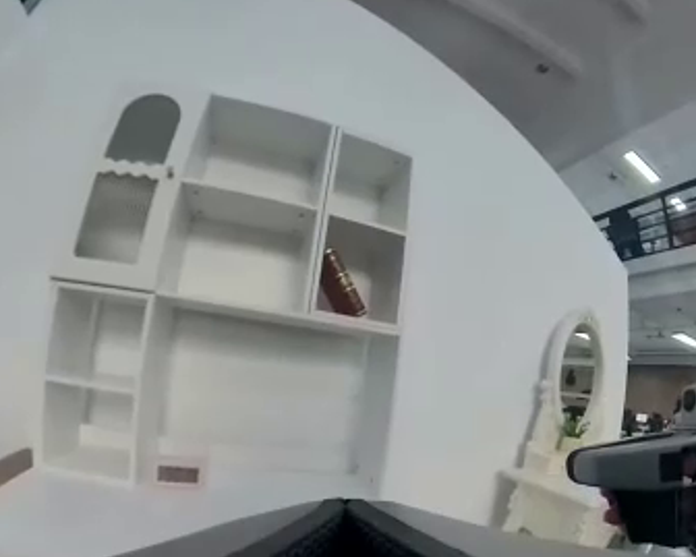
[request] Could you estimate how much farther the surface at (344, 384) is from the camera than the surface at (413, 543)?
[reply] Approx. 104.5 centimeters.
[request] The surface at (195, 187) closer than 46 centimeters to the lens?
[reply] No.
[request] How far off is the surface at (512, 141) from whoever took this picture?
[reply] Approx. 171.0 centimeters.
[request] The surface at (572, 150) vs the surface at (195, 280): is the first one nearer the camera?
[reply] No.
